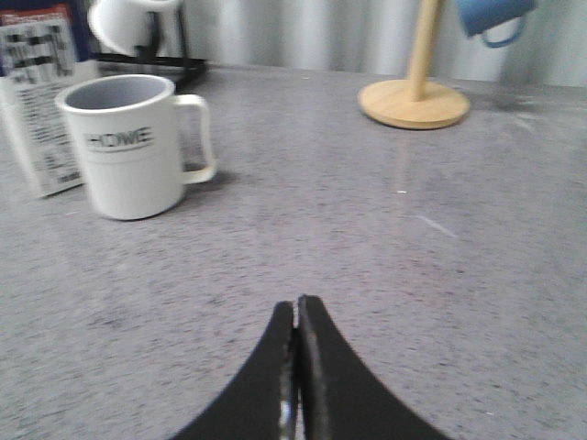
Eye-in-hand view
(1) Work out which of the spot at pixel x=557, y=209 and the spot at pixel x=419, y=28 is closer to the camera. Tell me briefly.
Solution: The closer one is the spot at pixel x=557, y=209.
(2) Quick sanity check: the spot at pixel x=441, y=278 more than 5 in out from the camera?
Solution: yes
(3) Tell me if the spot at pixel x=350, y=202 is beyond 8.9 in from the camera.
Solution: yes
